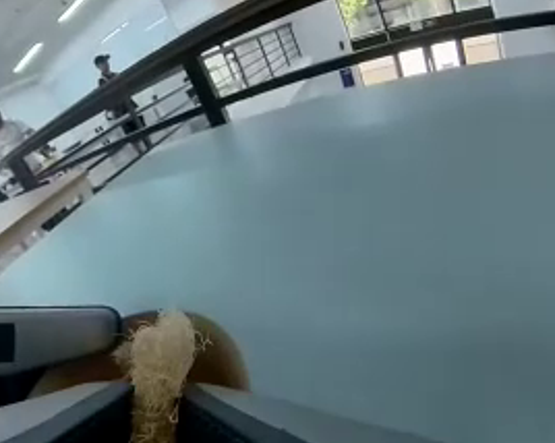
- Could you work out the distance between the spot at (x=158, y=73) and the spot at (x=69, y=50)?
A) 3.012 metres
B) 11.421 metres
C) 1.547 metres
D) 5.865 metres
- D
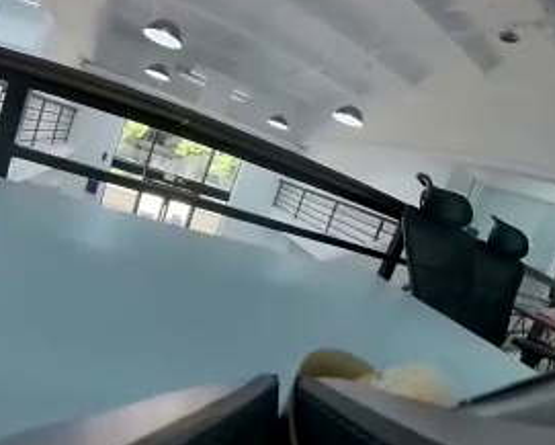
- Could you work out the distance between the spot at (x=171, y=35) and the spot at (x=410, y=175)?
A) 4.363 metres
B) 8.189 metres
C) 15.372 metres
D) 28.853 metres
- A
